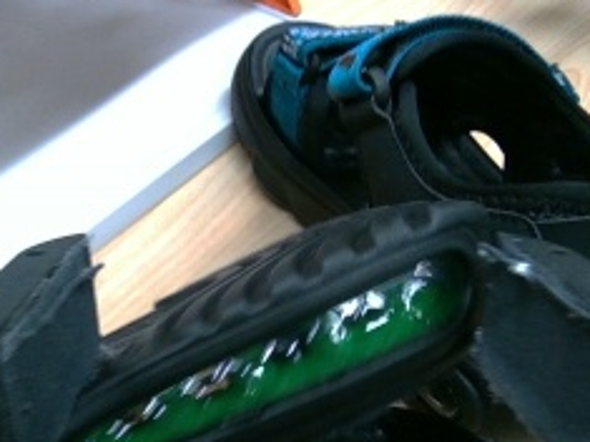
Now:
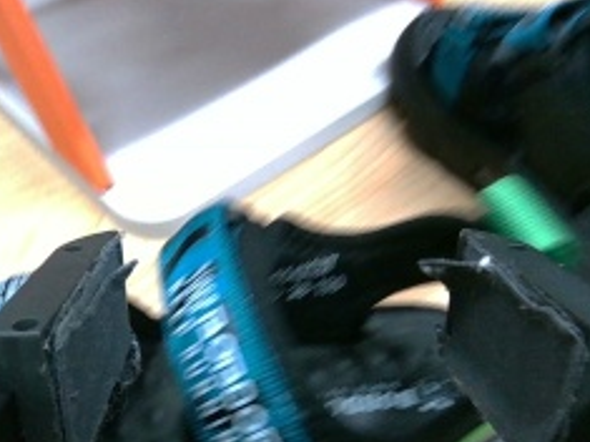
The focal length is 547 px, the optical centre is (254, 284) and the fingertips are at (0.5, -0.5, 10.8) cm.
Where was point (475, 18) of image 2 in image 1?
[305, 45]
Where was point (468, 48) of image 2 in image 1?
[301, 82]
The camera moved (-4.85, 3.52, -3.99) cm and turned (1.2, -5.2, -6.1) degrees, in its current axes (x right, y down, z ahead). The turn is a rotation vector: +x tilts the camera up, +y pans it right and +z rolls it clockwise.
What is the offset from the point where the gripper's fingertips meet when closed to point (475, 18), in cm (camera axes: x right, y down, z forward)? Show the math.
Match in image 1: (305, 45)
Lens distortion: small
Without the rotation = (305, 45) rotated by (-1.2, 5.2, 6.1) degrees = (380, 65)
Shift in x = 380 - 475 = -95 px
Pixels from centre = 380 - 254 = 126 px
Depth = (focal length × move right - pixels from centre × move ahead) / shift = (547 × (-4.85) - 126 × (-3.99)) / (-95) = (-2652.95 - (-502.74)) / (-95) = -2150.21 / (-95) = 22.6 cm
Right of the camera ≈ 9.3 cm
Down from the camera ≈ -11.1 cm
Offset = (right, down, depth) - fingertips = (9.3, -11.1, 22.6) - (0.5, -0.5, 10.8) = (8.8, -10.6, 11.8) cm
Between the fingers? no
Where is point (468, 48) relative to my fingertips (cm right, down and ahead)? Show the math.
Match in image 1: (301, 82)
Lens distortion: small
Without the rotation = (301, 82) rotated by (-1.2, 5.2, 6.1) degrees = (372, 101)
Shift in x = 372 - 468 = -96 px
Pixels from centre = 372 - 254 = 118 px
Depth = (focal length × move right - pixels from centre × move ahead) / shift = (547 × (-4.85) - 118 × (-3.99)) / (-96) = (-2652.95 - (-470.82)) / (-96) = -2182.13 / (-96) = 22.7 cm
Right of the camera ≈ 9.0 cm
Down from the camera ≈ -9.9 cm
Offset = (right, down, depth) - fingertips = (9.0, -9.9, 22.7) - (0.5, -0.5, 10.8) = (8.5, -9.4, 11.9) cm
Between the fingers? no
